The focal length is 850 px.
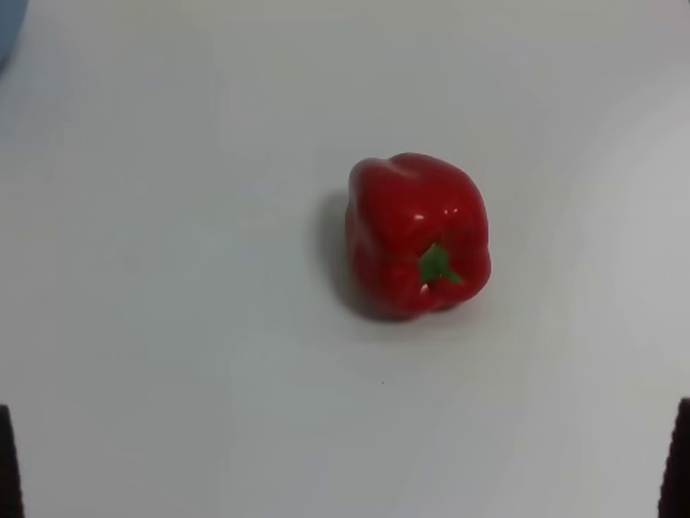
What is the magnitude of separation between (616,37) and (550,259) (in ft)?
0.694

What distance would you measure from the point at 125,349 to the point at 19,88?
9.15 inches

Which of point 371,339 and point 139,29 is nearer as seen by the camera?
point 371,339

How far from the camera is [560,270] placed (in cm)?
47.5

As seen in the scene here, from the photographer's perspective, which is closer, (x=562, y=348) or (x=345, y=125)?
(x=562, y=348)

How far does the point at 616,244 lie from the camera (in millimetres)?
486

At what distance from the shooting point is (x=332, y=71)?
58.3 centimetres

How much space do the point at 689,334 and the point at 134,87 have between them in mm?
374

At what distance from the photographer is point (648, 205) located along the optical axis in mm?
505

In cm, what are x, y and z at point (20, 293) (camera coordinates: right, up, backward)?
(-17.5, -1.8, -46.1)

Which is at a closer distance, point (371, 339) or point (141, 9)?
point (371, 339)

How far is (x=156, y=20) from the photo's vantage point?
2.030 feet

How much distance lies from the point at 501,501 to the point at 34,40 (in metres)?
0.446

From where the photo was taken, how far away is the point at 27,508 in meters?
0.385

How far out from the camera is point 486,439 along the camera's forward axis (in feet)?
1.347

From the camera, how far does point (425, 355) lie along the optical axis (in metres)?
0.440

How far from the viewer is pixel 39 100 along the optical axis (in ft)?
1.847

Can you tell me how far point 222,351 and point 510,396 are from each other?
14.7 centimetres

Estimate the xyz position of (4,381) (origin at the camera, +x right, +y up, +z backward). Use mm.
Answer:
(-170, -61, -426)

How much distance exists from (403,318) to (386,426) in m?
0.065

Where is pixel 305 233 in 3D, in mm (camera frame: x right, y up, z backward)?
(-23, 15, -491)
